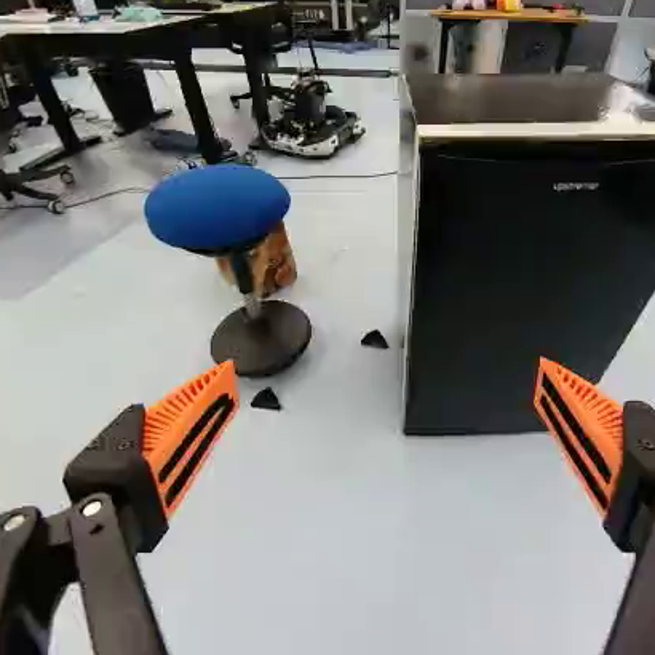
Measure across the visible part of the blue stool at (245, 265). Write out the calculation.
Physical span ≈ 58.3 cm
Opposite edges: (198, 170), (293, 362)
Span in the image = √((293 - 198)² + (362 - 170)²) = 214 px
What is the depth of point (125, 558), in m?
0.092
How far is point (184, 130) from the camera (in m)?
2.864
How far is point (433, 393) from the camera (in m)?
0.903
